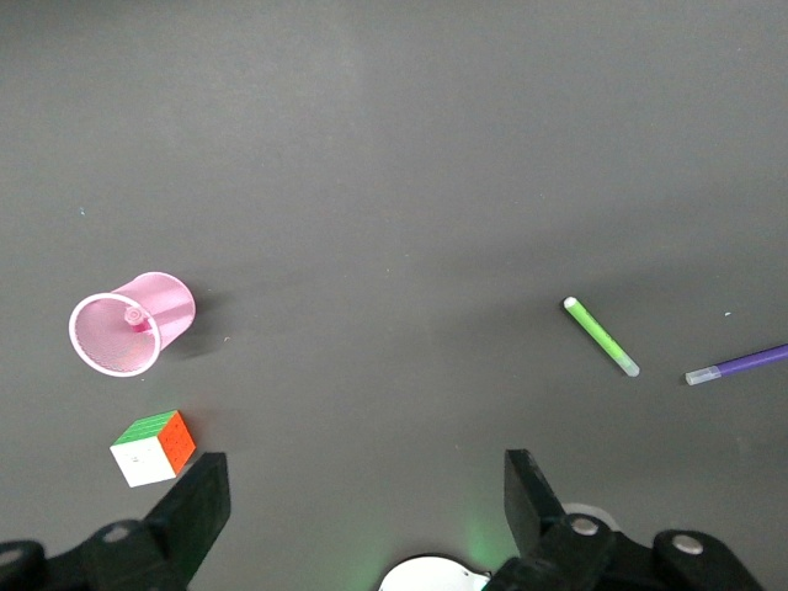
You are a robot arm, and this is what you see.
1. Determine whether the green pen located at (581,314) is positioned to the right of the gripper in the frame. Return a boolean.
True
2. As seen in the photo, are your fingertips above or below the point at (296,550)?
Above
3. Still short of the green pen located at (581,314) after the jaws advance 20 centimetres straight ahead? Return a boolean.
True
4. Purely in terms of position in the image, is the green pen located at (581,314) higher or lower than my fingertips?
Higher
